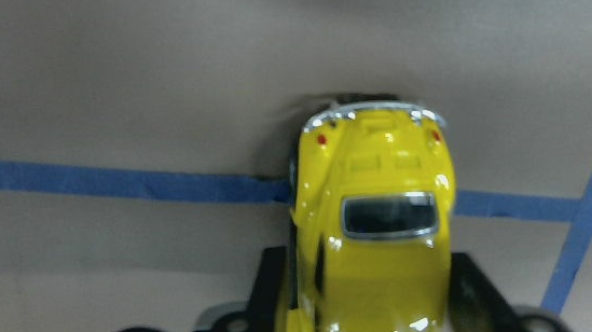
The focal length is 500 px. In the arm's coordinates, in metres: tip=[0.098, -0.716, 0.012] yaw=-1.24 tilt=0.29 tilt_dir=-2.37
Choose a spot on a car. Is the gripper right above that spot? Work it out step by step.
Car: pixel (371, 171)
Going straight down, the gripper lands at: (354, 244)
Gap right in the image ≈ -0.002 m
Gap up in the image ≈ 0.047 m
Image right, in the arm's axes = (cos(yaw), sin(yaw)) = (cos(-1.24), sin(-1.24)) = (0.325, -0.946)
Image up, in the arm's axes = (-sin(yaw), cos(yaw)) = (0.946, 0.325)
Move = gap right × image right + gap up × image up = -0.002 × (0.325, -0.946) + 0.047 × (0.946, 0.325) = (0.044, 0.017) m
New position = tip + move = (0.098, -0.716) + (0.044, 0.017) = (0.142, -0.699) m
Distance to move = √(0.044² + 0.017²) = 0.047 m
Lined up (within 0.02 m)? 0.047 ≥ 0.02, so no
